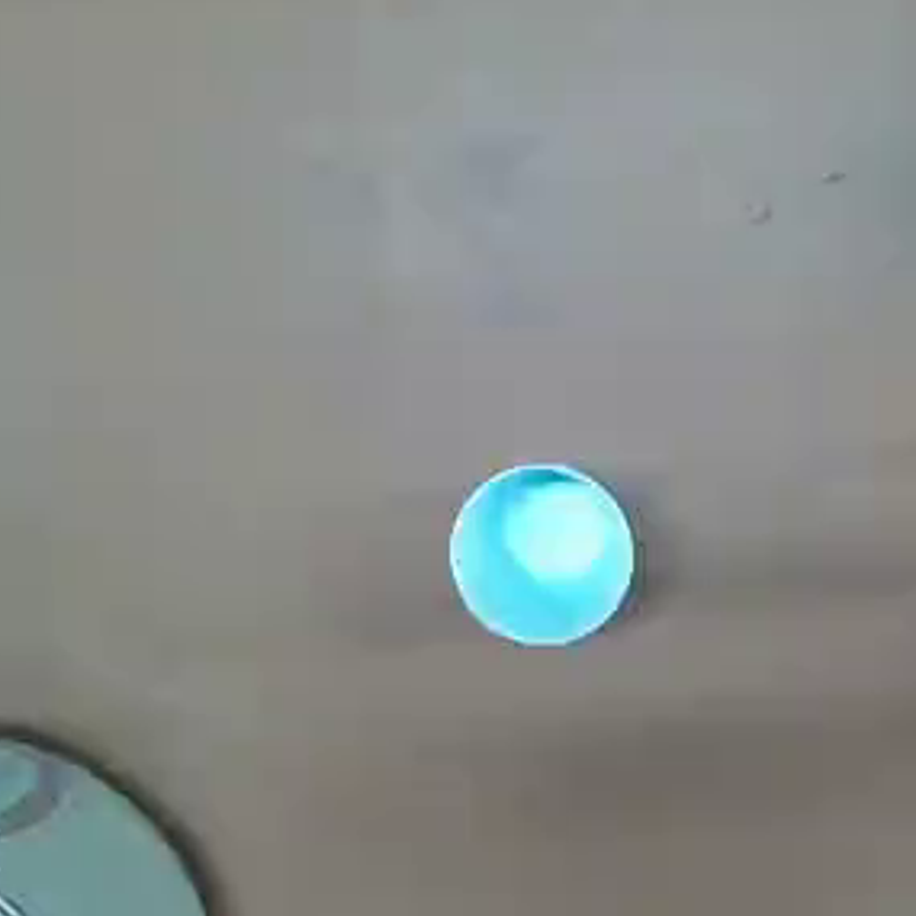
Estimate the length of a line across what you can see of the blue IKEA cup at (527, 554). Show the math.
Actual size ≈ 8.2 cm
Opposite edges: (451, 554), (634, 554)
Size in the image = 634 − 451 = 183 px
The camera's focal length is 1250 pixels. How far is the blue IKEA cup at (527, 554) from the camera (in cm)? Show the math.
Depth = focal length × actual size / size in the image = 1250 × 8.2 / 183 = 56.0 cm
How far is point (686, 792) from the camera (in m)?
0.631
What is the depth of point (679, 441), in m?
0.593
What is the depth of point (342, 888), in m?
0.647
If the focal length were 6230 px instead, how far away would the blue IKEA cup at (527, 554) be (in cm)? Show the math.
Depth = focal length × actual size / size in the image = 6230 × 8.2 / 183 = 279.2 cm
